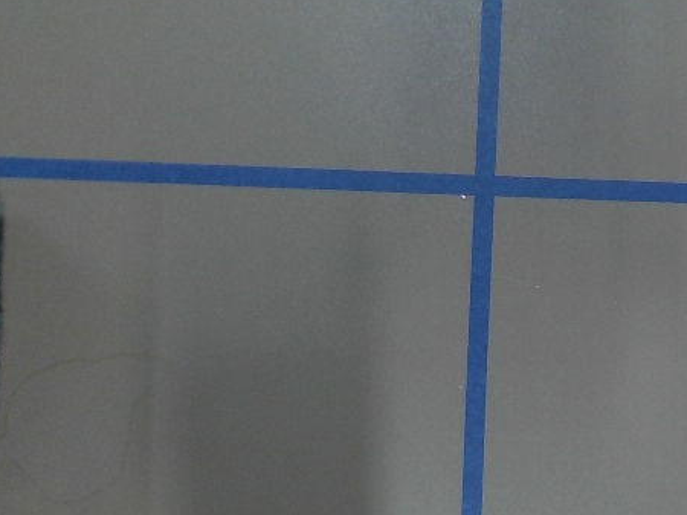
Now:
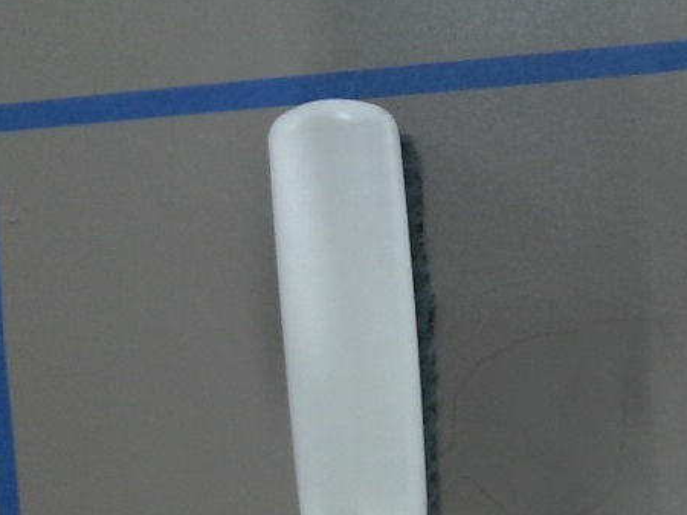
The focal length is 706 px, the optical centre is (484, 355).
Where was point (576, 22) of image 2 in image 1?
[128, 141]
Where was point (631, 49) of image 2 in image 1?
[164, 166]
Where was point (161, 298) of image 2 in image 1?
out of view
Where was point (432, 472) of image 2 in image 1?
out of view
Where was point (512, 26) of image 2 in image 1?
[82, 138]
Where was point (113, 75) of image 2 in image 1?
out of view
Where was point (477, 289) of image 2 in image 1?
[35, 321]
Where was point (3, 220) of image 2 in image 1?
out of view
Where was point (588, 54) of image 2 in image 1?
[134, 165]
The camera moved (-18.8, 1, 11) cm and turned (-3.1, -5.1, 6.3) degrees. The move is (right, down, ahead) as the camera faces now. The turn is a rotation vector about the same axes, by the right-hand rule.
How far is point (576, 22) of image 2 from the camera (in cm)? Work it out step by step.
Match in image 1: (128, 141)
Lens distortion: small
Without the rotation = (128, 141) rotated by (3.1, 5.1, -6.3) degrees = (176, 145)
Disparity in x = 176 - 576 = -400 px
Pixels from centre = 176 - 484 = -308 px
Depth = (focal length * move right - pixels from centre * move ahead) / disparity = (706 * (-18.8) - (-308) * 11) / (-400) = (-13272.8 - (-3388)) / (-400) = -9884.8 / (-400) = 24.7 cm
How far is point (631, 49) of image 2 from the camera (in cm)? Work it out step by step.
Match in image 1: (164, 166)
Lens distortion: small
Without the rotation = (164, 166) rotated by (3.1, 5.1, -6.3) degrees = (213, 165)
Disparity in x = 213 - 631 = -418 px
Pixels from centre = 213 - 484 = -271 px
Depth = (focal length * move right - pixels from centre * move ahead) / disparity = (706 * (-18.8) - (-271) * 11) / (-418) = (-13272.8 - (-2981)) / (-418) = -10291.8 / (-418) = 24.6 cm
